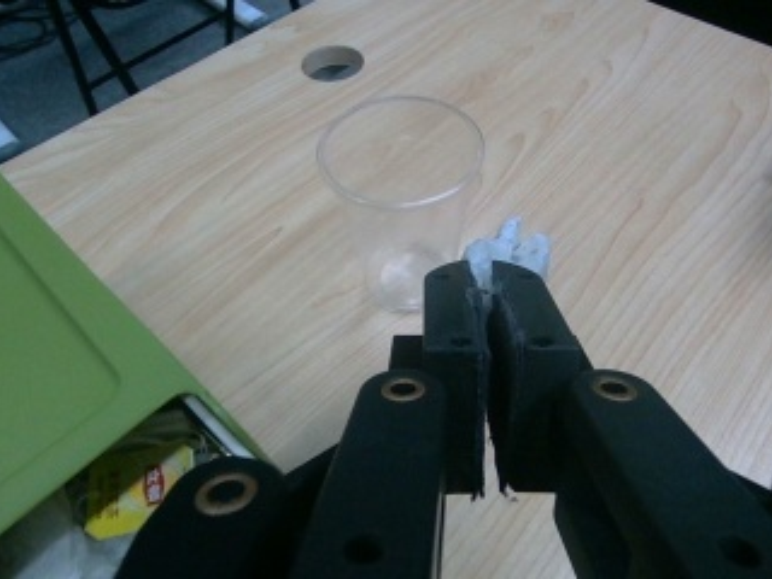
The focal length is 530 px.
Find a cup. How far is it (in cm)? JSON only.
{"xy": [399, 153], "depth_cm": 26.0}
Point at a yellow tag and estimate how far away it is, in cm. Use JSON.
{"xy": [133, 476], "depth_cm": 17.7}
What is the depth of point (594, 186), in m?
0.338
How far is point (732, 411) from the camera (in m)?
0.251
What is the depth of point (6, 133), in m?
1.292
